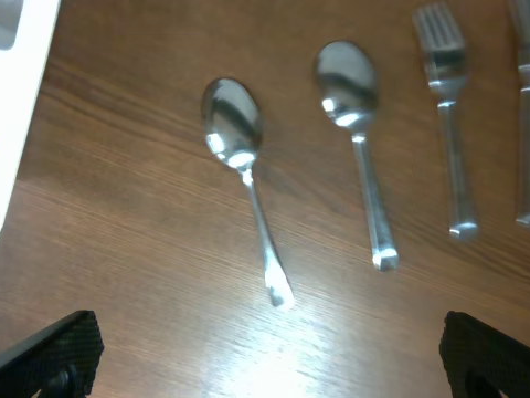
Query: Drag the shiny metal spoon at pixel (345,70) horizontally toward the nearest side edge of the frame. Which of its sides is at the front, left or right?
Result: Right
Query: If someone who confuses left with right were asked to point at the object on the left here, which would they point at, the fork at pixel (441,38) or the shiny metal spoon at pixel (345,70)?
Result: The fork
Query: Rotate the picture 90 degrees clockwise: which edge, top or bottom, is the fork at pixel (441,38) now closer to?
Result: Bottom
